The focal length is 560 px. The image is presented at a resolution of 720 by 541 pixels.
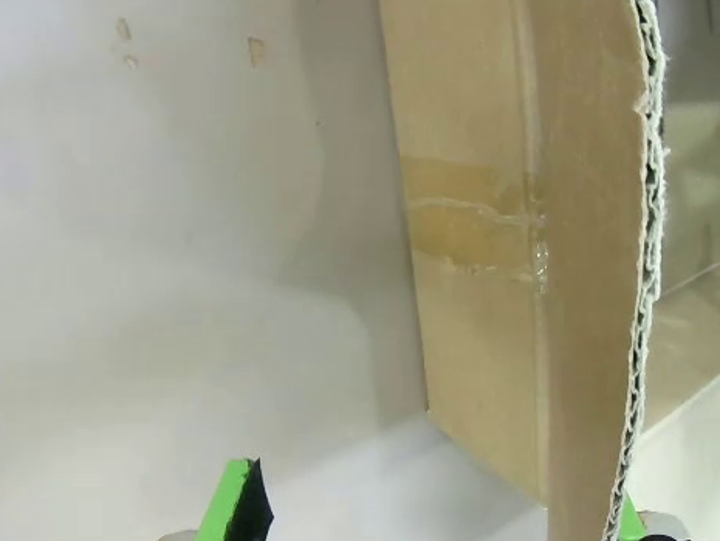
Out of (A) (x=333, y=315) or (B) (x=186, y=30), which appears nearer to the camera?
(B) (x=186, y=30)

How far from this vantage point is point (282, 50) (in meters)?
0.23

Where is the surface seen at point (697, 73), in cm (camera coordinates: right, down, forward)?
(26.2, -15.7, 36.6)

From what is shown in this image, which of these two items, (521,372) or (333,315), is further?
(333,315)

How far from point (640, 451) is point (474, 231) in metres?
0.16

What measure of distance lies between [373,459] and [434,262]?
124 millimetres

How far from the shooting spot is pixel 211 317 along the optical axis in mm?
247

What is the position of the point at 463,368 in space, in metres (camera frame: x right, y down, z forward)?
(0.050, 0.047, 0.264)

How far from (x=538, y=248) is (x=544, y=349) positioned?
39 millimetres

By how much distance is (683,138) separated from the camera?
372 mm

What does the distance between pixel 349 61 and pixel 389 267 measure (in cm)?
10.3

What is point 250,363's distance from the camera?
261 mm

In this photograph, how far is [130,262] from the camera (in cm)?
22.5

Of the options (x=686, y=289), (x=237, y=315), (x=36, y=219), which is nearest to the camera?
(x=36, y=219)

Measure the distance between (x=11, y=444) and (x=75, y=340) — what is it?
6.1 cm

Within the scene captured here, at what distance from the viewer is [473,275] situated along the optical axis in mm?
233

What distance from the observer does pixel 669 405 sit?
0.909ft

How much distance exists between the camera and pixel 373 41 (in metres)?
0.25

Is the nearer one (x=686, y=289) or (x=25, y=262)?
(x=25, y=262)

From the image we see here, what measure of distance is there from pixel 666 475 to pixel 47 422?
324 mm

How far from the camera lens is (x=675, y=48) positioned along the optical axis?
1.136ft

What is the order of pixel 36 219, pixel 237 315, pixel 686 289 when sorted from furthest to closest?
pixel 686 289 → pixel 237 315 → pixel 36 219

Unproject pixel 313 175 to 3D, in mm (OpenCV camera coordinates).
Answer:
(-21, -43, 253)
